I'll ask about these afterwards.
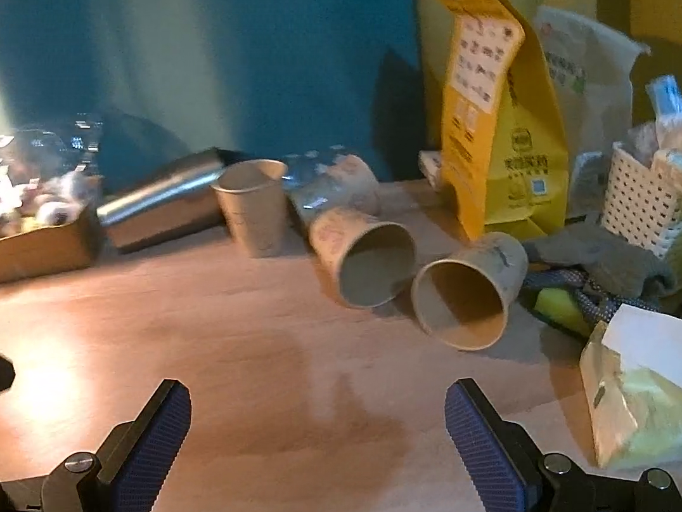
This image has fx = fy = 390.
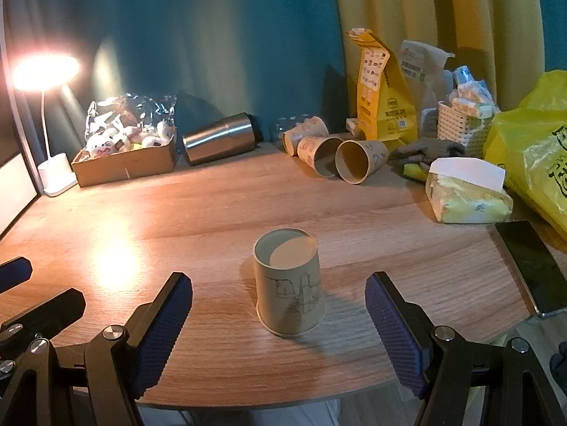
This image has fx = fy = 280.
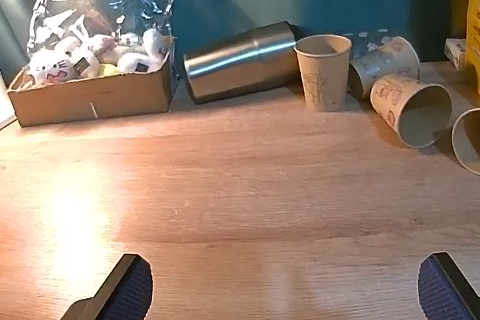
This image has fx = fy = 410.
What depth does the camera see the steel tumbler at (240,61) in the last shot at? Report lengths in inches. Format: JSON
{"value_in": 21.1}
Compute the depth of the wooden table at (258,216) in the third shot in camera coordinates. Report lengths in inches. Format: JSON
{"value_in": 14.6}
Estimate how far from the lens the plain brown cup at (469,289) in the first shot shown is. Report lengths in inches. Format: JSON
{"value_in": 11.5}
